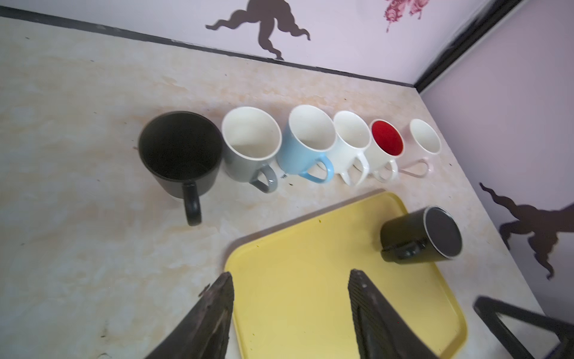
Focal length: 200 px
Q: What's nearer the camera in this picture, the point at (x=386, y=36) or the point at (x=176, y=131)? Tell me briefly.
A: That's the point at (x=176, y=131).
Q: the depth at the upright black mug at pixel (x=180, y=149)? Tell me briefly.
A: Looks like 11.3 inches.
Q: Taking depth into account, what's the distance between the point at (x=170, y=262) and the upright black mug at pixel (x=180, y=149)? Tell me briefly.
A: I get 5.6 inches.
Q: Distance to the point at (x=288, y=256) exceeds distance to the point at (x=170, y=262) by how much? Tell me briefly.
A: My estimate is 2.1 inches.
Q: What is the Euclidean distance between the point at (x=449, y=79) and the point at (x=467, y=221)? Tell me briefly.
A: About 18.5 inches, straight-line.
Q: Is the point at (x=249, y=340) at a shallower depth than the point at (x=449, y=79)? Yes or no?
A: yes
